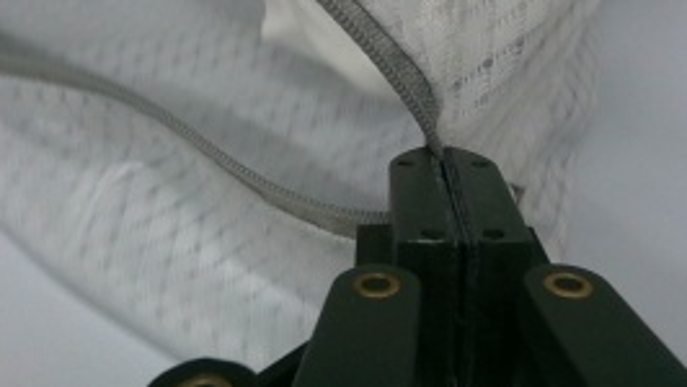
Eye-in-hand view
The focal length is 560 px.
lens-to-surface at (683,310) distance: 14.2 cm.
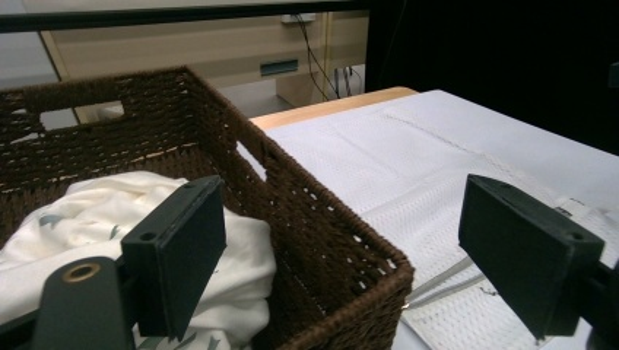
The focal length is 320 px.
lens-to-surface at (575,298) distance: 6.5 cm.
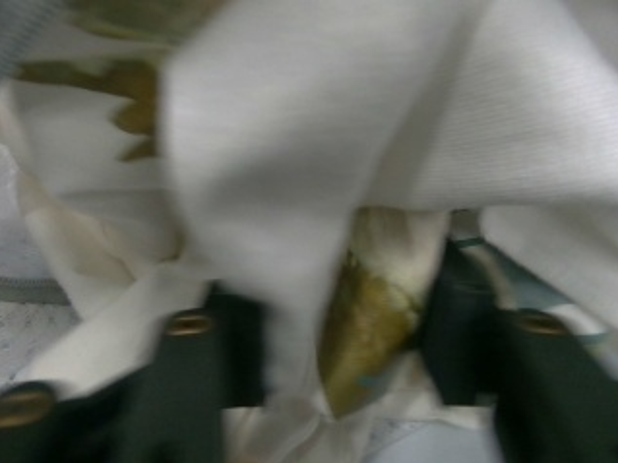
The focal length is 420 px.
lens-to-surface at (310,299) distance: 7.8 cm.
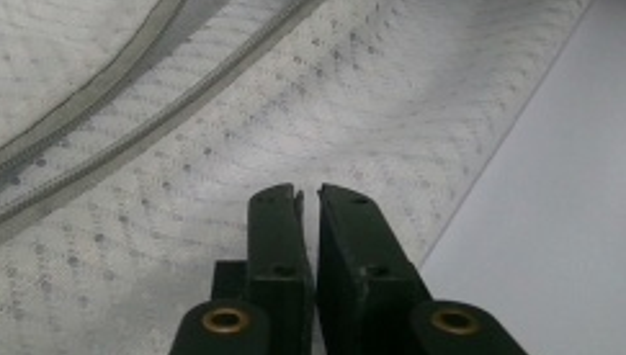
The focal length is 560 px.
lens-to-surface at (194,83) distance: 14.6 cm.
